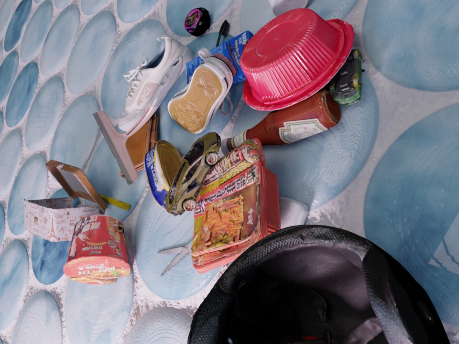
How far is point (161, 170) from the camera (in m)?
0.84
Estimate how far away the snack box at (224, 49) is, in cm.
86.0
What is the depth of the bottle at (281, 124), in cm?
71.0
